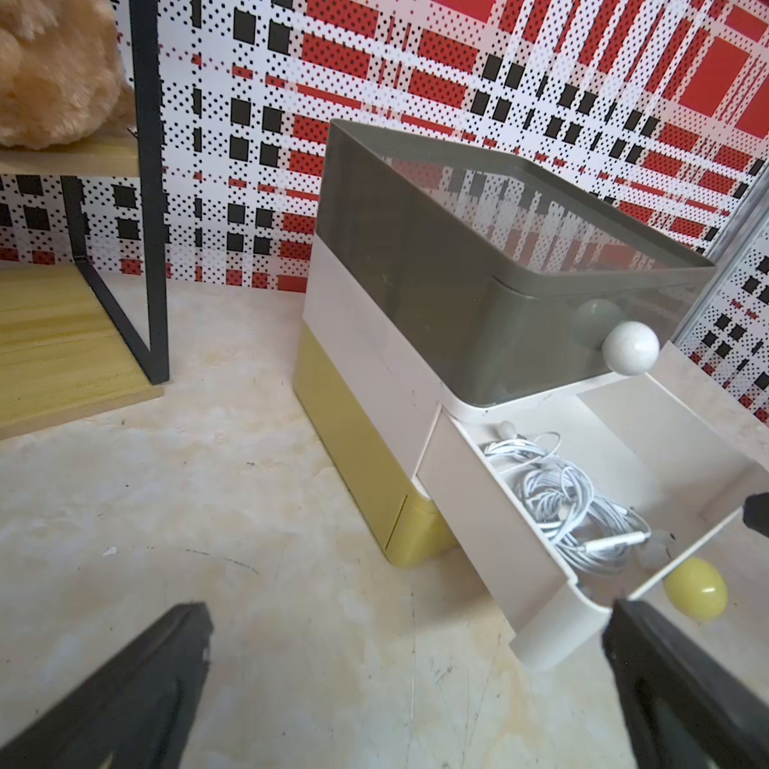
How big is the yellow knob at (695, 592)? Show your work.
Real span ≈ 2.7 cm
Edges: (678, 609), (718, 572)
Span in pixels = √((718 − 678)² + (609 − 572)²) = 54 px
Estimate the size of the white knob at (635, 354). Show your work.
Real span ≈ 2.8 cm
Edges: (611, 330), (649, 368)
Span in pixels = √((649 − 611)² + (368 − 330)²) = 54 px
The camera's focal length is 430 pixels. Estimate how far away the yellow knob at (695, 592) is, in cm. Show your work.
Distance = focal length × real span / span in pixels = 430 × 2.7 / 54 = 21.5 cm
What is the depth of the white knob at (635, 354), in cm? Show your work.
Distance = focal length × real span / span in pixels = 430 × 2.8 / 54 = 22.3 cm
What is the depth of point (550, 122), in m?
0.540
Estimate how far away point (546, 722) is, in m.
0.255
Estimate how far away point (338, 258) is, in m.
0.298
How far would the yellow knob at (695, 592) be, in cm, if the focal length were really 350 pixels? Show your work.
Distance = focal length × real span / span in pixels = 350 × 2.7 / 54 = 17.5 cm
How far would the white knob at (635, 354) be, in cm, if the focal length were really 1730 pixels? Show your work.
Distance = focal length × real span / span in pixels = 1730 × 2.8 / 54 = 89.7 cm
